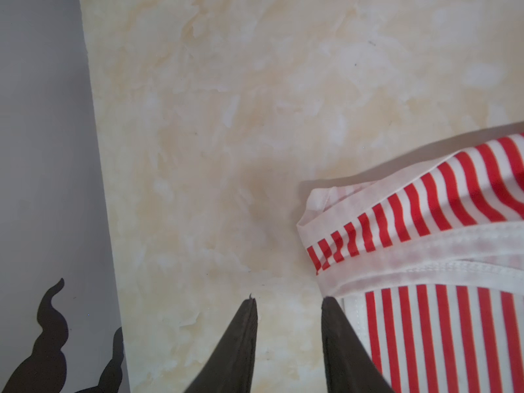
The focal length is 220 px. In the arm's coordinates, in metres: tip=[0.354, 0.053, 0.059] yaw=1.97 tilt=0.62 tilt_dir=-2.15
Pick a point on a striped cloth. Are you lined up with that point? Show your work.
Striped cloth: pixel (482, 218)
Where the gripper would land if lowered vertically: (313, 276)
Offset right in the picture ≈ 0.087 m
Offset up in the picture ≈ 0.036 m
Picture right, in the arm's axes = (cos(yaw), sin(yaw)) = (cos(1.97), sin(1.97)) = (-0.389, 0.921)
Picture up, in the arm's axes = (-sin(yaw), cos(yaw)) = (-0.921, -0.389)
Move = offset right × picture right + offset up × picture up = 0.087 × (-0.389, 0.921) + 0.036 × (-0.921, -0.389) = (-0.067, 0.066) m
Target = tip + move = (0.354, 0.053) + (-0.067, 0.066) = (0.287, 0.119) m
Length of the move = √((-0.067)² + 0.066²) = 0.094 m
Lined up (within 0.02 m)? 0.094 ≥ 0.02, so no
